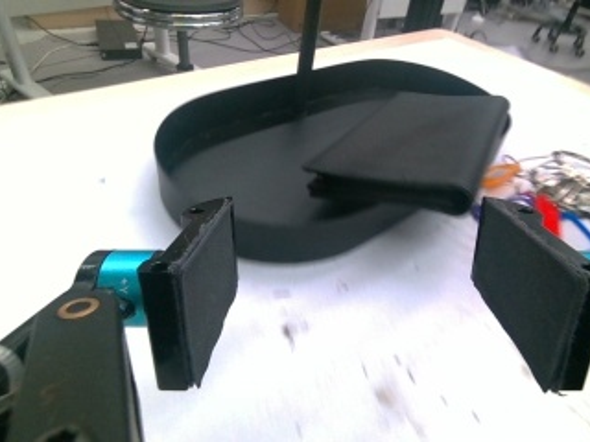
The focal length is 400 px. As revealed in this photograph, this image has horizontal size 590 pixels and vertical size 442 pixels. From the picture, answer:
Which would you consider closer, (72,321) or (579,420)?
(72,321)

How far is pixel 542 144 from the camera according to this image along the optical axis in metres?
0.35

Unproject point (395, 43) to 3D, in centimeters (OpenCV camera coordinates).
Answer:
(14.1, -24.9, 55.0)

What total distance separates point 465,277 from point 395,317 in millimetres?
55

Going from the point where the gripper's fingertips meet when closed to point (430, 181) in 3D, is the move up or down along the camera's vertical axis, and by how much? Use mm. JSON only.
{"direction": "up", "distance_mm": 28}

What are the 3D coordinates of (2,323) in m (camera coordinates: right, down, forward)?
(-0.126, 0.044, 0.181)

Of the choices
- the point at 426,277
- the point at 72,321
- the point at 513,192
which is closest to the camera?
the point at 72,321

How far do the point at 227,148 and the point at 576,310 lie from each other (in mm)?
256

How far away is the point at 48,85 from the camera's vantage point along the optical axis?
5.488 feet

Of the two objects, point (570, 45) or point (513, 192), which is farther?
point (570, 45)

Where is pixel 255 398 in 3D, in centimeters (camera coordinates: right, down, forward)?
(-1.6, 7.3, 16.4)

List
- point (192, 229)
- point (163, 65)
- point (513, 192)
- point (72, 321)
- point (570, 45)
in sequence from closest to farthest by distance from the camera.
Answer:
point (72, 321) < point (192, 229) < point (513, 192) < point (163, 65) < point (570, 45)

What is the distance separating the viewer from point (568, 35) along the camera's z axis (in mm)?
2938

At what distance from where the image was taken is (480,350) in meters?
0.19

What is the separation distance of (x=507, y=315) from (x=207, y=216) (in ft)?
0.24

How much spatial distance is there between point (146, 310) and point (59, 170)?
0.755 feet

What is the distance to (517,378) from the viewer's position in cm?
17.8

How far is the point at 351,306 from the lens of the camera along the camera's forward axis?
202 mm

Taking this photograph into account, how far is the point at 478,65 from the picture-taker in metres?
0.50

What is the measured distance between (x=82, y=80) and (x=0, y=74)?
271mm

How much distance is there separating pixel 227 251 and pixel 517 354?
16.3cm

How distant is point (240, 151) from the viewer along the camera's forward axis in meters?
0.29

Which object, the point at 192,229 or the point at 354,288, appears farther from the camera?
the point at 354,288

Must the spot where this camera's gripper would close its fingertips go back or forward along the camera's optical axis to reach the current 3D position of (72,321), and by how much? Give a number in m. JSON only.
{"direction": "back", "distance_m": 0.047}

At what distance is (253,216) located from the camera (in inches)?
9.57

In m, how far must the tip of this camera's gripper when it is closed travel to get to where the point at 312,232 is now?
0.09

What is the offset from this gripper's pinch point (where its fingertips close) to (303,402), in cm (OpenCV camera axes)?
(-1.3, 6.7, 5.2)
